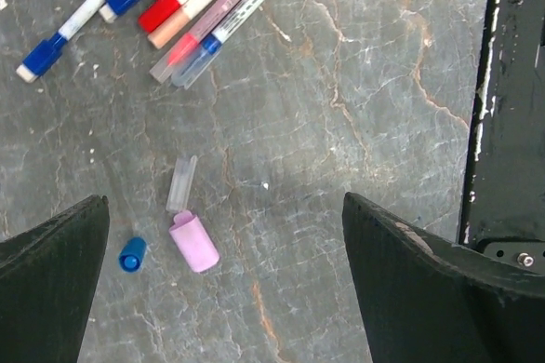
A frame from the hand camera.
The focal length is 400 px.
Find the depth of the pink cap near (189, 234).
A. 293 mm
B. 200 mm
A
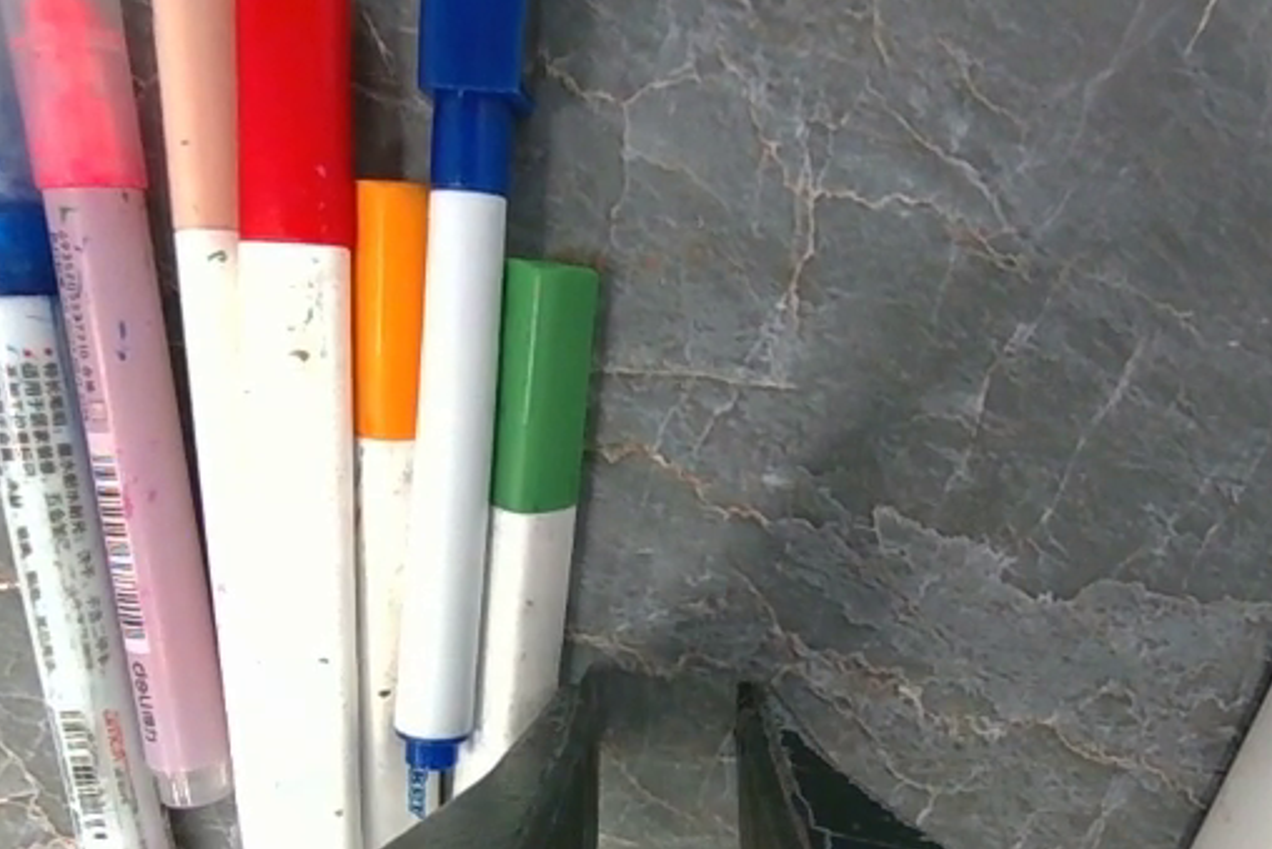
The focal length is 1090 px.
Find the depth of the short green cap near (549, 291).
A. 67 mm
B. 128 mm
B
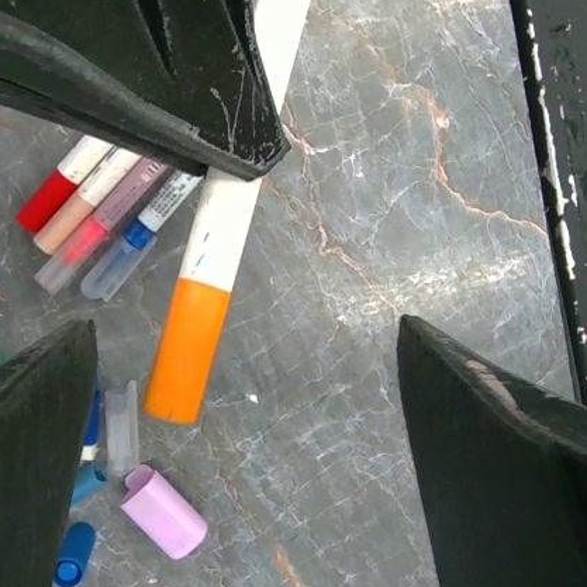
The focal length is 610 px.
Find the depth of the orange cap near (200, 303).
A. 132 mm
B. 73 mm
A
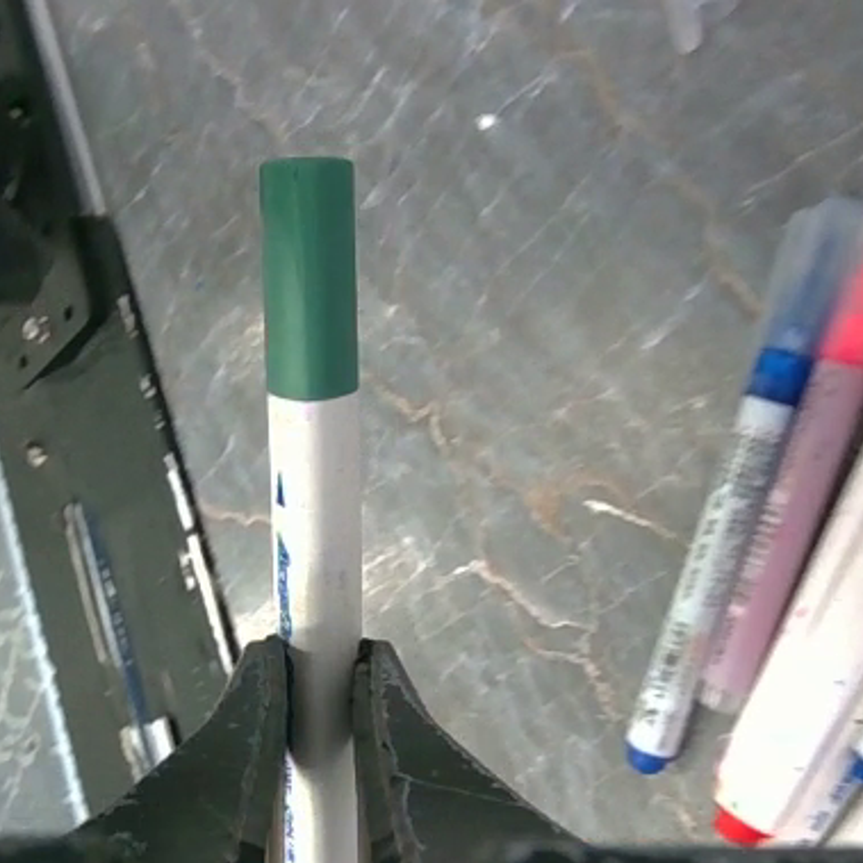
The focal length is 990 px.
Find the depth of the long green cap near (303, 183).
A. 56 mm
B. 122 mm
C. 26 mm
B
